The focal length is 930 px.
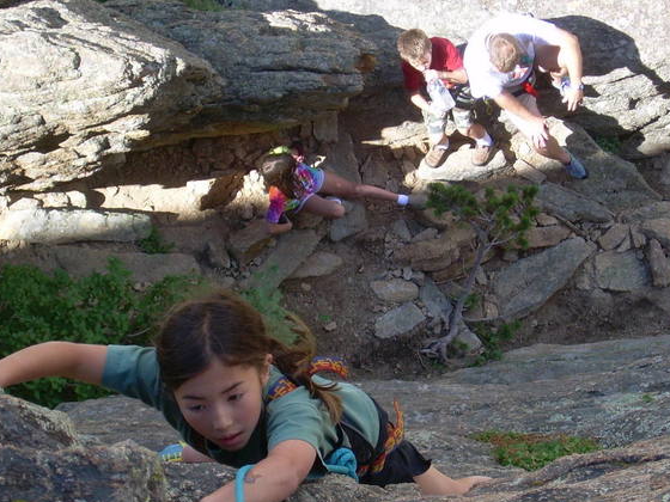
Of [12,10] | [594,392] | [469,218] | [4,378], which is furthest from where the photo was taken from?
[469,218]

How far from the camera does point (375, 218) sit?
35.0 feet

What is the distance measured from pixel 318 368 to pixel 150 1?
22.4ft

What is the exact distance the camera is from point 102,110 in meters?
7.94

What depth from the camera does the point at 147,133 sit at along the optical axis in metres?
8.60

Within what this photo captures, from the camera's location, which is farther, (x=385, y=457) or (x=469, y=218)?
(x=469, y=218)

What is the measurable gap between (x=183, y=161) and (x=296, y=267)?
65.6 inches

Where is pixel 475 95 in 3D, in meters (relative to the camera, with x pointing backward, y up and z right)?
(-9.91, 1.67, 1.50)

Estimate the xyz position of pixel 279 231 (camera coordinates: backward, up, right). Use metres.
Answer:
(-9.95, 0.21, -0.59)

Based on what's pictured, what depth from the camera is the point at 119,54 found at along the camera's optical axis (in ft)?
25.6

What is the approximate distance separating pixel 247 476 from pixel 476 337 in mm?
7212

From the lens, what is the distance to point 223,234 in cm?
1004

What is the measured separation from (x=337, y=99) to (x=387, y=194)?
1.34m

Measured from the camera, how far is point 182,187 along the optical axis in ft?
32.7

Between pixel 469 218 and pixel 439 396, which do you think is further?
pixel 469 218

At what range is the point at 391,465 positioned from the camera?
13.1 ft

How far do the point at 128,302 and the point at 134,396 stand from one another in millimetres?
4913

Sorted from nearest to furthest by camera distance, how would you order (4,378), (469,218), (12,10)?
(4,378) < (12,10) < (469,218)

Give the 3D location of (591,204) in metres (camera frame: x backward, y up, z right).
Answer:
(-10.68, 0.53, 2.97)

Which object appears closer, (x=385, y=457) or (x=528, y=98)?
(x=385, y=457)

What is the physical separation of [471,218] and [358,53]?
2.09 m

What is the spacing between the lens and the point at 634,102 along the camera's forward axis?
1111 cm

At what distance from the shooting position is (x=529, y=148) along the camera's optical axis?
36.2 feet
